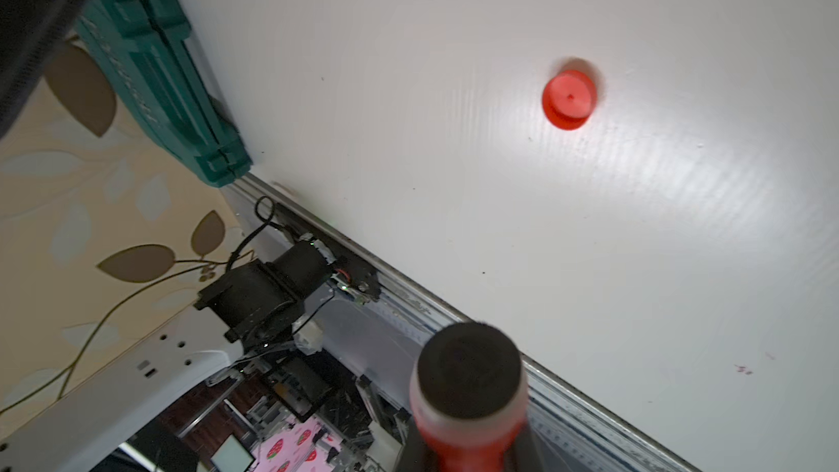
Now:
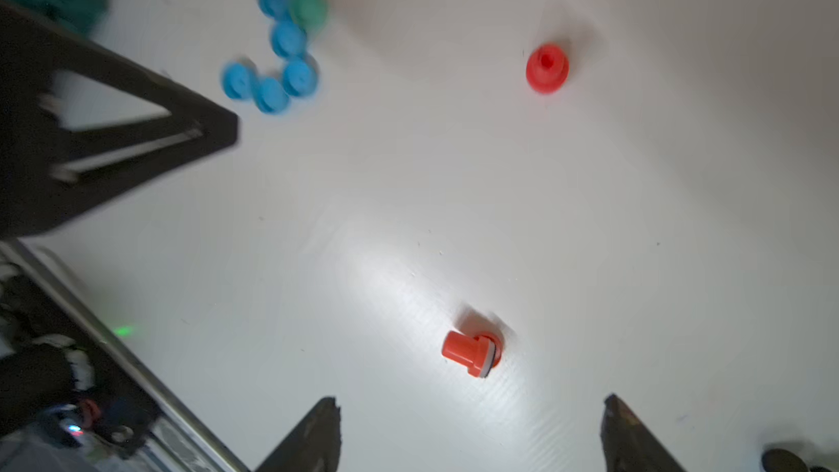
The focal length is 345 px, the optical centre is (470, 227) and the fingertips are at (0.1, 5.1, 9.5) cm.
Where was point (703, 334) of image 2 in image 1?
out of view
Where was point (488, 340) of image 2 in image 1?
[576, 80]
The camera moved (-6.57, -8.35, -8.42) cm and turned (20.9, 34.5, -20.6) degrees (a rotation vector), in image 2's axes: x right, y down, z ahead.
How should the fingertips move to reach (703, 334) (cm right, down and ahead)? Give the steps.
Match in image 1: out of view, so can't triangulate
Depth ~ 23.9 cm
Right of the camera ~ 16.1 cm
Down from the camera ~ 7.0 cm
From the fingertips = (right, down, depth) - fingertips = (16.1, 7.0, 23.9) - (0.1, 5.1, 9.5) = (16.0, 1.9, 14.4) cm
Would closing now pinch that exact spot? no
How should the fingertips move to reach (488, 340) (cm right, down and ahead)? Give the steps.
Match in image 1: (576, 80)
Lens distortion: small, but non-square pixels can throw off triangulation
Depth ~ 26.0 cm
Right of the camera ~ 1.4 cm
Down from the camera ~ 8.0 cm
From the fingertips = (right, down, depth) - fingertips = (1.4, 8.0, 26.0) - (0.1, 5.1, 9.5) = (1.3, 2.9, 16.5) cm
Would closing now pinch that exact spot? no
